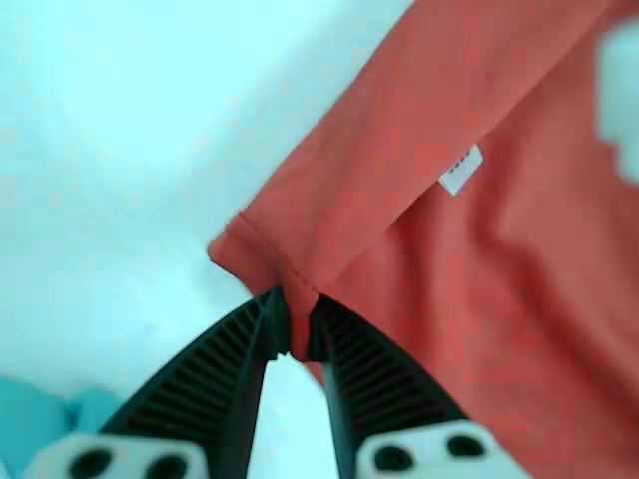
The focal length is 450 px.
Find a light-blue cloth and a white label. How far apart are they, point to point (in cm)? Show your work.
Light-blue cloth: pixel (36, 418), depth ≈ 19.2 cm
White label: pixel (462, 170), depth ≈ 17.1 cm
Offset across the image ≈ 20.2 cm
Depth offset = 19.2 - 17.1 = 2.1 cm
Total distance = √(offset across the image² + depth offset²) = √(20.2² + 2.1²) = 20.3 cm
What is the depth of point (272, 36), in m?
0.169
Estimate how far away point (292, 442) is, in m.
0.209
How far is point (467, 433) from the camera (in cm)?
7.7
